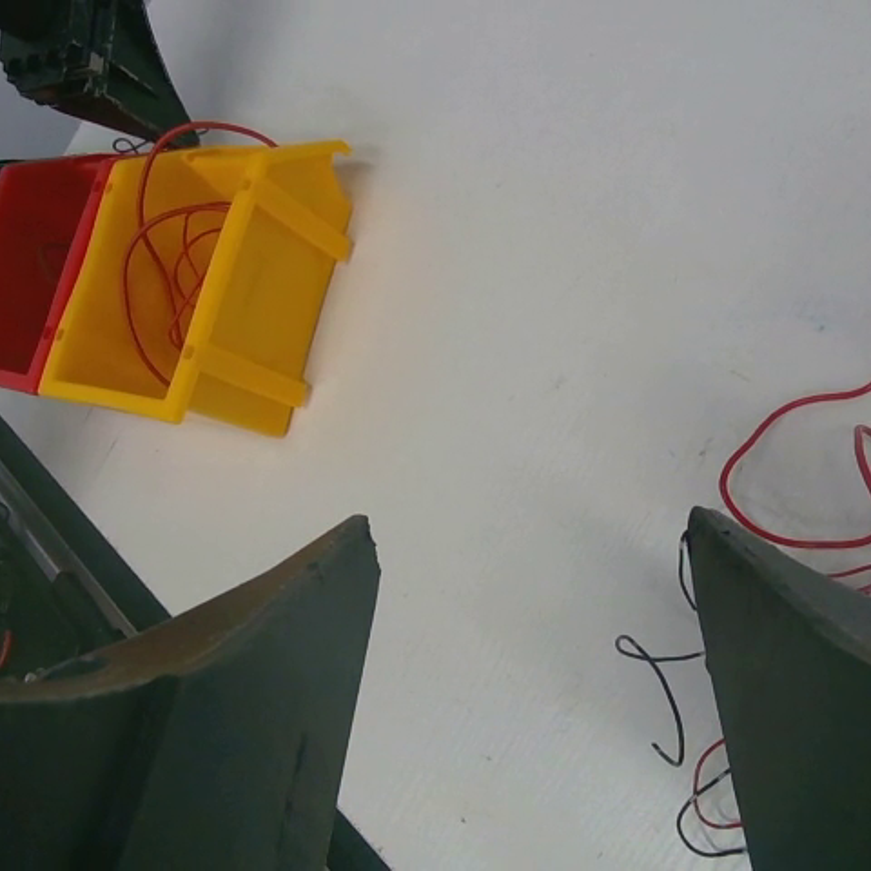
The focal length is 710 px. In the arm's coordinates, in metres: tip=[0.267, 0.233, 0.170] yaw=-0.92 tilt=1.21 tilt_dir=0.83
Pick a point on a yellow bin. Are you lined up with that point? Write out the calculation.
Yellow bin: pixel (236, 371)
Where the gripper would land if it went straight down: (699, 587)
Offset right in the picture ≈ -0.207 m
Offset up in the picture ≈ 0.108 m
Picture right, in the arm's axes = (cos(yaw), sin(yaw)) = (cos(-0.92), sin(-0.92)) = (0.606, -0.796)
Picture up, in the arm's axes = (-sin(yaw), cos(yaw)) = (0.796, 0.606)
Move = offset right × picture right + offset up × picture up = -0.207 × (0.606, -0.796) + 0.108 × (0.796, 0.606) = (-0.039, 0.230) m
Target = tip + move = (0.267, 0.233) + (-0.039, 0.230) = (0.228, 0.463) m
Distance to move = √((-0.039)² + 0.230²) = 0.233 m
Lined up (within 0.02 m)? 0.233 ≥ 0.02, so no
